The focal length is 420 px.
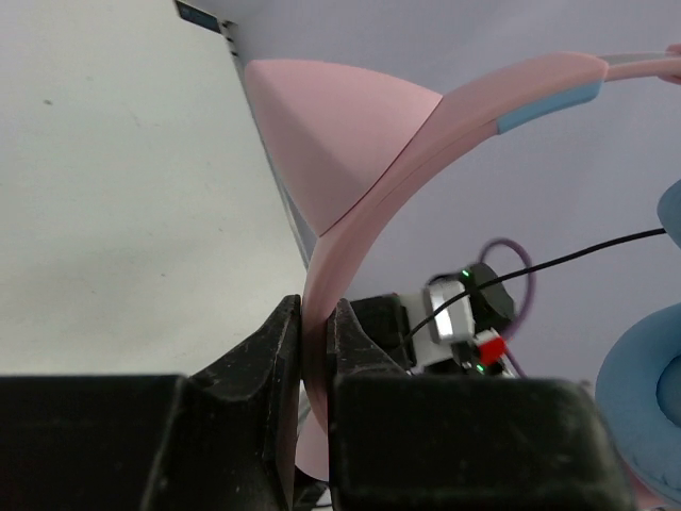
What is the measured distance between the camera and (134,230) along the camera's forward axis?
51.5 cm

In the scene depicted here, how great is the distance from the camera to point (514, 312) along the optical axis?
15.15 inches

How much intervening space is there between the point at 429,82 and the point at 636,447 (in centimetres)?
67.7

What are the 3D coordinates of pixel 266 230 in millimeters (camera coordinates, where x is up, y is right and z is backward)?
(52, -117, -745)

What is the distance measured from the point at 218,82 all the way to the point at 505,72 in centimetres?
72.9

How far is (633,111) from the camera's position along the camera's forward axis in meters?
0.598

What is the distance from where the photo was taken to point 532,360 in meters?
0.726

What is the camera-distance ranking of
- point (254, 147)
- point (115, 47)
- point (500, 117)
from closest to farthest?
1. point (500, 117)
2. point (115, 47)
3. point (254, 147)

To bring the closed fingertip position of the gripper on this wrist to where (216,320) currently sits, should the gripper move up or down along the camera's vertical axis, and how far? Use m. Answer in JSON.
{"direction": "down", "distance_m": 0.070}

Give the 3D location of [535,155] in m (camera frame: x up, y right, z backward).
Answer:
(0.167, 0.329, -0.671)

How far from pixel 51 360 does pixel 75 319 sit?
0.149 ft

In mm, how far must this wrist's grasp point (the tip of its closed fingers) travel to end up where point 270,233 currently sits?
618

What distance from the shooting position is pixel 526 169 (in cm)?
68.2

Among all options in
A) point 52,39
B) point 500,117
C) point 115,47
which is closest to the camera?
point 500,117

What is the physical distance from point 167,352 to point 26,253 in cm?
18.8

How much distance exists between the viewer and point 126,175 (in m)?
0.524

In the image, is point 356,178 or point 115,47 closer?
point 356,178

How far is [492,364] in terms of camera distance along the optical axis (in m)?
0.309

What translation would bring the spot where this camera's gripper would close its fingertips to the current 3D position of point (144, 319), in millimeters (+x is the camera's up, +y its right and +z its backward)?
(-55, -219, -347)

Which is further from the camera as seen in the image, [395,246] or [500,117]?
[395,246]

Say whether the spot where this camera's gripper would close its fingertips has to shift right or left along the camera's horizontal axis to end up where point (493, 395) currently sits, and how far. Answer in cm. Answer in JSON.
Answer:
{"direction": "right", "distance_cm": 1.8}

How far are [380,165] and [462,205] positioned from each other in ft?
2.221

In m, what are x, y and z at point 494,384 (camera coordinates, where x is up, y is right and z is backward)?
(-0.010, 0.013, -0.034)

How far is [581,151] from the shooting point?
25.15 inches

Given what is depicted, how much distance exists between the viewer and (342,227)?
0.357ft

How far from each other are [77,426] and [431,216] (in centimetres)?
76.6
